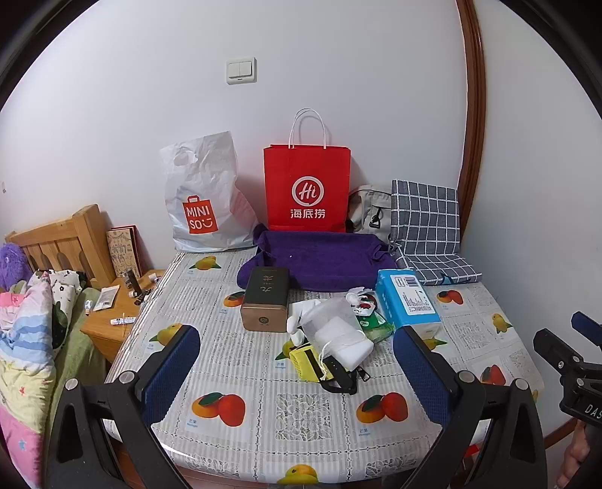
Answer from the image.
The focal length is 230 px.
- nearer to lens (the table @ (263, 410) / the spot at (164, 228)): The table @ (263, 410)
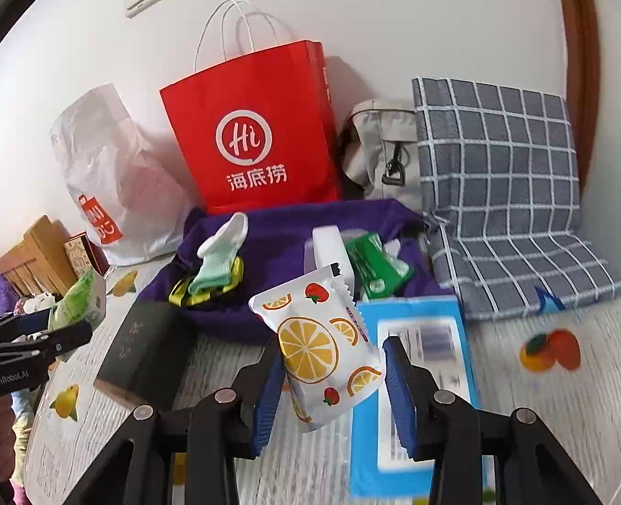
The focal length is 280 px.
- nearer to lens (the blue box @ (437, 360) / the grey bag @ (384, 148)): The blue box
